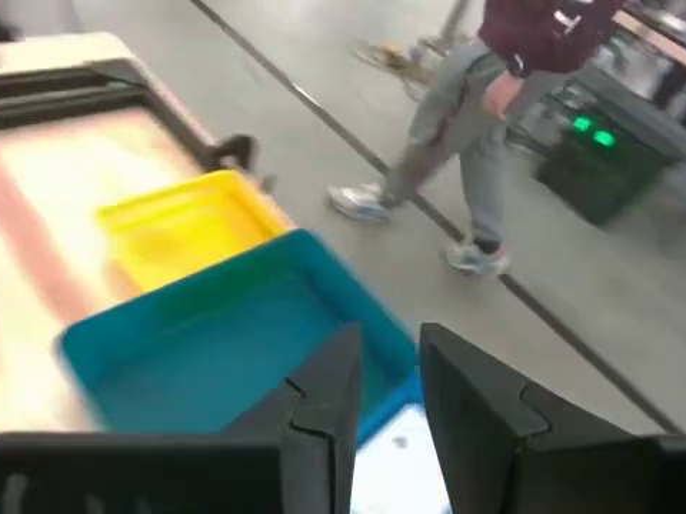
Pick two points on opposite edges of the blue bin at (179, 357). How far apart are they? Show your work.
Physical size ≈ 25.6 cm
Edges: (102, 423), (380, 305)
Size in the image = √((380 - 102)² + (423 - 305)²) = 302 px
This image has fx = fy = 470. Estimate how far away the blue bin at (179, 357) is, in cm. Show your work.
Depth = focal length × physical size / size in the image = 470 × 25.6 / 302 = 39.8 cm
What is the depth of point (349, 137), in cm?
236.0
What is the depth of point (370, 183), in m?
2.182
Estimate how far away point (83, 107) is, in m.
0.569
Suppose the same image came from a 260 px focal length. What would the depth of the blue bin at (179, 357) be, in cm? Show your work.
Depth = focal length × physical size / size in the image = 260 × 25.6 / 302 = 22.0 cm
